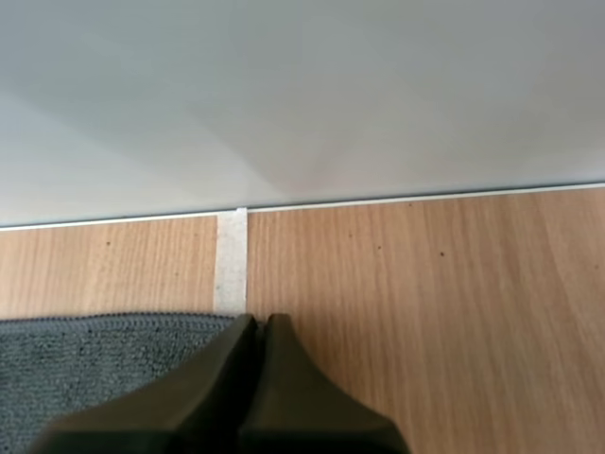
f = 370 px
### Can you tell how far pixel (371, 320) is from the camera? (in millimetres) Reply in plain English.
The camera is separated from pixel (371, 320) by 114 mm.

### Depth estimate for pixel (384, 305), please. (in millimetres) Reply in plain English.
The camera depth at pixel (384, 305) is 115 mm.

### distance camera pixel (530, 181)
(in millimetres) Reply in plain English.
The camera depth at pixel (530, 181) is 117 mm.

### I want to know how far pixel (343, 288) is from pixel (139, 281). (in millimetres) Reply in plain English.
Between pixel (343, 288) and pixel (139, 281), the distance is 73 mm.

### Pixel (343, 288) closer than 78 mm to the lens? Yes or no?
No.

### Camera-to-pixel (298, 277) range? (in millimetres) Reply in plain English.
The distance between the camera and pixel (298, 277) comes out to 121 mm.

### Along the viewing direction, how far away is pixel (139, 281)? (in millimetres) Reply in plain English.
Pixel (139, 281) is at a depth of 132 mm.

